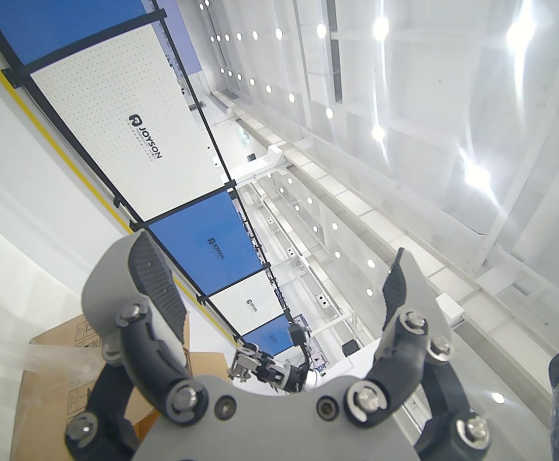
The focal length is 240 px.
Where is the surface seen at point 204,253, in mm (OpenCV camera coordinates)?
(-985, 296, 3167)

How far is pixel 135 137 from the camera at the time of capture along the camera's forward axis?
202.6 centimetres

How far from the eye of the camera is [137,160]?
2.144 m

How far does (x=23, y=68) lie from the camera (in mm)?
1465

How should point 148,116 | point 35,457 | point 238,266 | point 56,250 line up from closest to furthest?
point 35,457, point 56,250, point 148,116, point 238,266

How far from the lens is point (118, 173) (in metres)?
2.139

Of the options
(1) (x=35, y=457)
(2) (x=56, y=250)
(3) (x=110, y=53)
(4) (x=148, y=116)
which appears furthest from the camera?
(4) (x=148, y=116)

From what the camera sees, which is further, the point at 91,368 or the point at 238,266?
the point at 238,266

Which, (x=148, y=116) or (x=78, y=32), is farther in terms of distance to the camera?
(x=148, y=116)

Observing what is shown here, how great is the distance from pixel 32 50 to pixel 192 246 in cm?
218.6

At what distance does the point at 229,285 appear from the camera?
12.339ft

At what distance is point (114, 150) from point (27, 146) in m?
0.624

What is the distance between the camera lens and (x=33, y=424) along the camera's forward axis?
11.43 inches

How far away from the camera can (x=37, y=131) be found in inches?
63.21

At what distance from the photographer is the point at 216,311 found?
13.164 feet

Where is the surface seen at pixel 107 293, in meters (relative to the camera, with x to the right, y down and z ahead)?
(-0.060, 0.022, 0.081)

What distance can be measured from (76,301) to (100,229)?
1692 millimetres

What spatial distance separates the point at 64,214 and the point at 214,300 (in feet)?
8.538

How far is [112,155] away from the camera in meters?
2.038

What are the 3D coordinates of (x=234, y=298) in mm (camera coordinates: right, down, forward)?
(-745, 1135, 3981)

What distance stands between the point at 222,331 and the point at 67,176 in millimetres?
3263

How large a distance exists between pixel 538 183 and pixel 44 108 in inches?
231.38

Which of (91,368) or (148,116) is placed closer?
(91,368)
